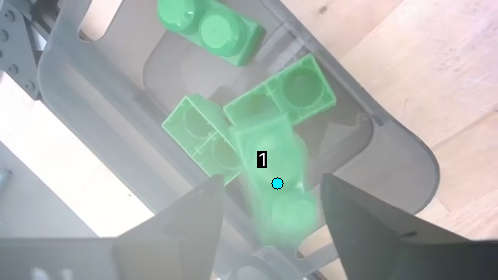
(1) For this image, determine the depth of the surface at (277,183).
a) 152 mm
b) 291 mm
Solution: a)
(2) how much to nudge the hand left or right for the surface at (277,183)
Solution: 6 mm right.
